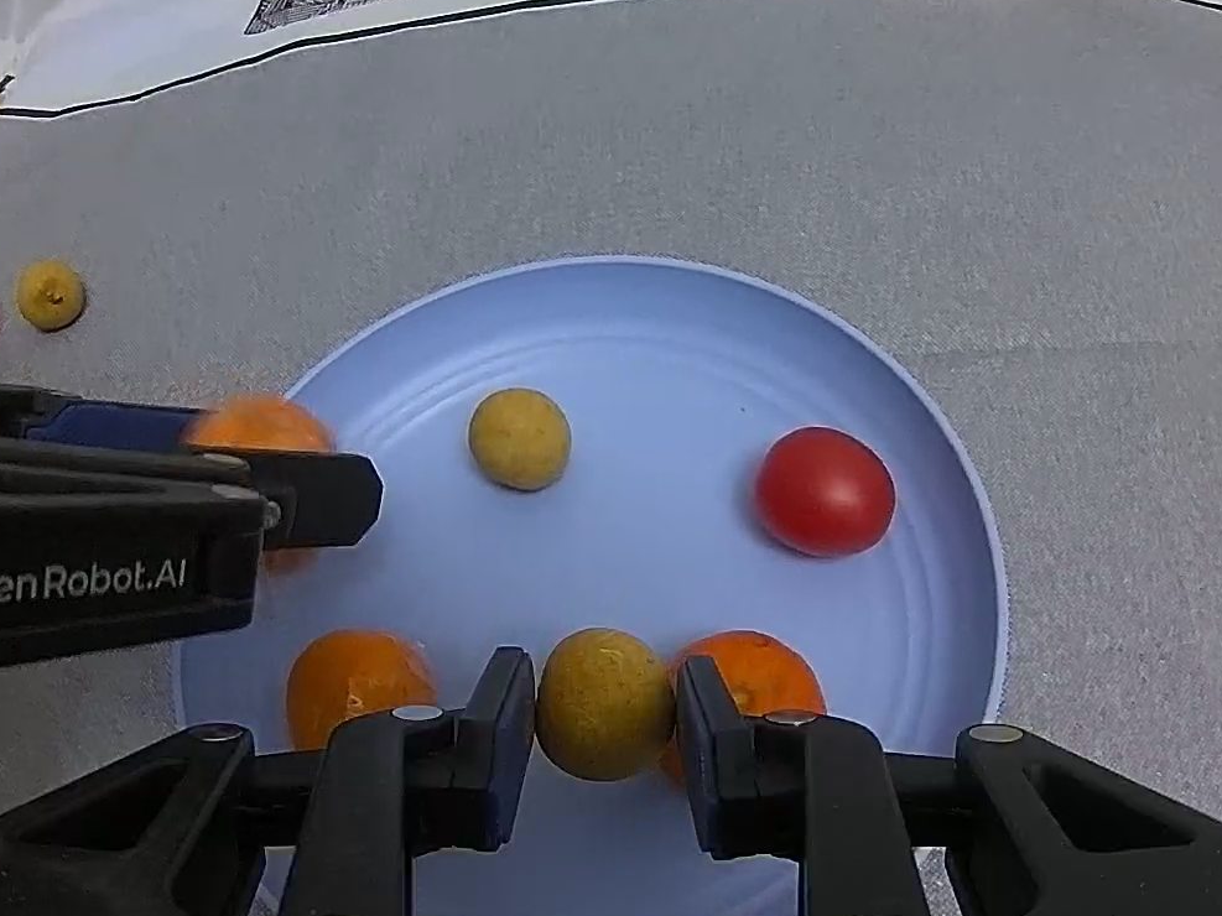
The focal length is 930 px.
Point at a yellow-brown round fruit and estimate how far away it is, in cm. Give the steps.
Position in the image: (604, 713)
Edges: (604, 629), (604, 780)
Apparent size = 780 - 629 = 151 px
Real size ≈ 2.3 cm
Depth = focal length × real size / apparent size = 930 × 2.3 / 151 = 14.2 cm
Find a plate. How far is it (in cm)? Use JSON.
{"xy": [674, 368], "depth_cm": 25.9}
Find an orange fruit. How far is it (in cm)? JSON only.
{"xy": [343, 675], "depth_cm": 19.6}
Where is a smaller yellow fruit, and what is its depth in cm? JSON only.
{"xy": [47, 289], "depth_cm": 30.6}
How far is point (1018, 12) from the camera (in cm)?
33.6
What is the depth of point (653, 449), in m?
0.25
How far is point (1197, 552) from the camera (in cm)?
21.4
